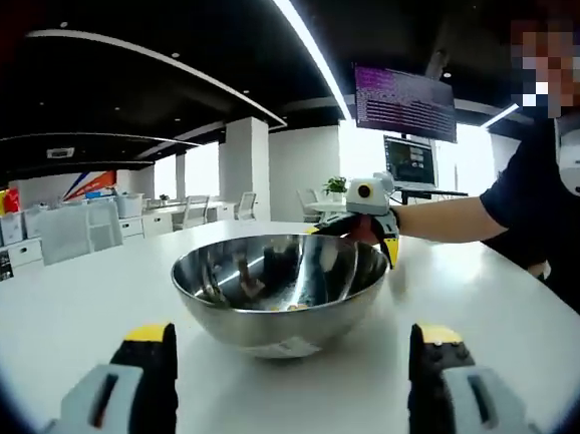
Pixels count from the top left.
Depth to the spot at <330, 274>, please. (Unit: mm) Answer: ~246 millimetres.
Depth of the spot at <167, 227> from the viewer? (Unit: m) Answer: ~2.069 metres.
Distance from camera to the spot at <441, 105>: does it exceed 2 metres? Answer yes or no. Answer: No.
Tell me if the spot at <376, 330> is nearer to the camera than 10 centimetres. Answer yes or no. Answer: No.
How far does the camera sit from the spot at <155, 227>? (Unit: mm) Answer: ~1924 millimetres.
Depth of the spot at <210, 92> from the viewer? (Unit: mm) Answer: ~3024 millimetres.
